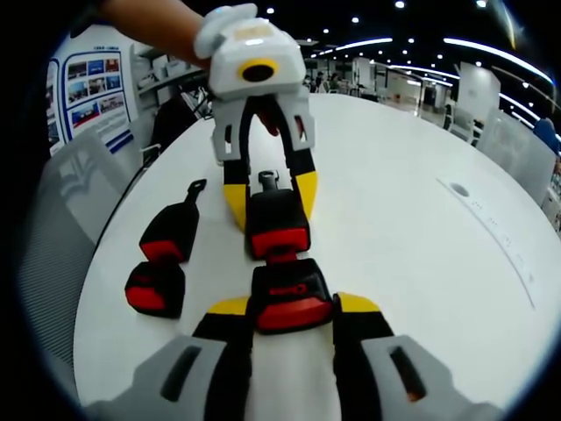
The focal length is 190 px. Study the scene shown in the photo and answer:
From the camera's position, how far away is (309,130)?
16.0cm

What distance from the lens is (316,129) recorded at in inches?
17.32

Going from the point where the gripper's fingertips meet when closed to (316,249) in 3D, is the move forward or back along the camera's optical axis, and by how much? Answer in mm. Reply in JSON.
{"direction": "forward", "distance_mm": 34}

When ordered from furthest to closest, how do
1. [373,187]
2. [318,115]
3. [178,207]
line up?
[318,115] > [373,187] > [178,207]

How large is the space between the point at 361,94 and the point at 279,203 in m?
5.87

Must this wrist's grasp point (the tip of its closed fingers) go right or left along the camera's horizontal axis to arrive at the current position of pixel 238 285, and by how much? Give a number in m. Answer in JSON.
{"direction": "left", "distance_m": 0.043}

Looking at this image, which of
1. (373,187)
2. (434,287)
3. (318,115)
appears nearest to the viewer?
(434,287)

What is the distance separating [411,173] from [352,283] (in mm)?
240

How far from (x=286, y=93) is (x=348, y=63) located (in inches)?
279.27

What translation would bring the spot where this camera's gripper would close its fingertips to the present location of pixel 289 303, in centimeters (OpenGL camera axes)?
(-0.3, 1.0, 2.7)

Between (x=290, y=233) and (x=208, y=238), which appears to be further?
(x=208, y=238)

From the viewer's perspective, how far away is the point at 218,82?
0.10m

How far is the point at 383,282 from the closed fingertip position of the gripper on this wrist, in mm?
74

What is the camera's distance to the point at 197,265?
0.15 meters

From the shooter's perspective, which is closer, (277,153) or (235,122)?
(235,122)

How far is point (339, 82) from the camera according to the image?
181.52 inches

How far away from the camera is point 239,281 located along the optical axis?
0.458 ft

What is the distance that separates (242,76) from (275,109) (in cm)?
5.5

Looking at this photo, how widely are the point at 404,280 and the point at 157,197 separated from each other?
34.4 cm

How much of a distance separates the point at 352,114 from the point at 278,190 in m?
0.62

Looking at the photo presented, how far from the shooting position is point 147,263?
122mm

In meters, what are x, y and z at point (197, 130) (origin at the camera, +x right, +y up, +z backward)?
(-0.335, 0.311, -0.577)

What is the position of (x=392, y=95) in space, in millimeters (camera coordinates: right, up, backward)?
(3455, 3935, -4452)

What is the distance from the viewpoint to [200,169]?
302mm

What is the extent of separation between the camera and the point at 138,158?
1.51m

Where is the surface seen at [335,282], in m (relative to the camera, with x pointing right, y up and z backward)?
(0.037, -0.054, -0.134)
